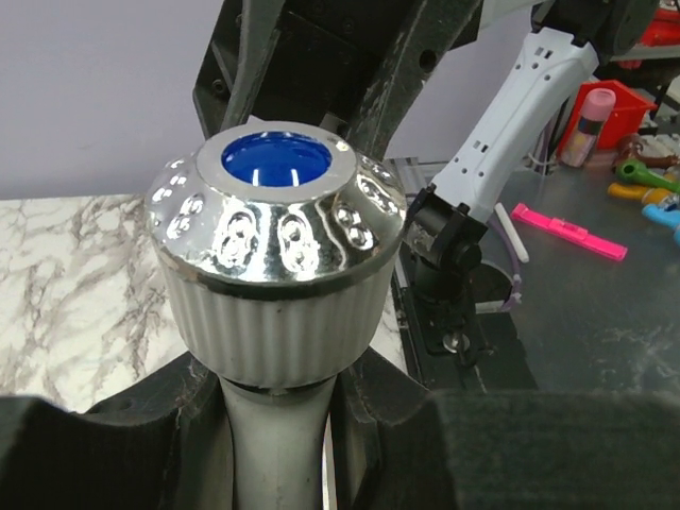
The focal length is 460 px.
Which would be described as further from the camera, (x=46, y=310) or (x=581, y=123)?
(x=581, y=123)

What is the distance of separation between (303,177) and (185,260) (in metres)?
0.020

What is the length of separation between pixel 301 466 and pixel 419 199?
18.01 inches

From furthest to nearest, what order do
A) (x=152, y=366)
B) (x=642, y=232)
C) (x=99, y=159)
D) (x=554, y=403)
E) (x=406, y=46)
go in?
(x=99, y=159) → (x=642, y=232) → (x=152, y=366) → (x=406, y=46) → (x=554, y=403)

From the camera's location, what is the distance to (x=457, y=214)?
499 millimetres

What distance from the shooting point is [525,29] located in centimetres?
71.5

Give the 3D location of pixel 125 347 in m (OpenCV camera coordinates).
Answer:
(-0.263, 0.114, 0.545)

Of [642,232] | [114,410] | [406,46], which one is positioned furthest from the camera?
[642,232]

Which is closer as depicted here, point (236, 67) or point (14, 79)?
point (236, 67)

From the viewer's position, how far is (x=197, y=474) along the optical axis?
6.8cm

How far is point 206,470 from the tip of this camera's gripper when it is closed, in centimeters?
7.5

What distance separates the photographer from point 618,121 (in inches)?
32.12

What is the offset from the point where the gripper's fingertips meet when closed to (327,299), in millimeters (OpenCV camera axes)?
(15, -15, -90)

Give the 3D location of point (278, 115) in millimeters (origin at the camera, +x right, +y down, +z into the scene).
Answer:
(-29, -65, 214)

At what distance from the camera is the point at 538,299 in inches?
24.00

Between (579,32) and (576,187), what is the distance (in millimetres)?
385

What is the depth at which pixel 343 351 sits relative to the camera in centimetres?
7.1

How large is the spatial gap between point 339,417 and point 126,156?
2.654 feet

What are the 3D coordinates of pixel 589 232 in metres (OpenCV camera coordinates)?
(0.369, -0.034, 0.705)

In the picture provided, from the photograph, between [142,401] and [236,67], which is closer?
[142,401]

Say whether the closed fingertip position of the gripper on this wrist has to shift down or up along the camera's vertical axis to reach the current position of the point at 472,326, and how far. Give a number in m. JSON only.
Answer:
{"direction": "down", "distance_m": 0.067}

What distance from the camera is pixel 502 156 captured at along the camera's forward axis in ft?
1.589

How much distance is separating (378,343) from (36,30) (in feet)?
2.119

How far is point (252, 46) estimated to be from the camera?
0.158 metres

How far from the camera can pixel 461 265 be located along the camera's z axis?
0.522 metres

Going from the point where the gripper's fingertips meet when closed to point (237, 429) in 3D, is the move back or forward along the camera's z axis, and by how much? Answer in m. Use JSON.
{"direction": "back", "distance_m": 0.058}

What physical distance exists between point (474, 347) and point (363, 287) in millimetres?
518
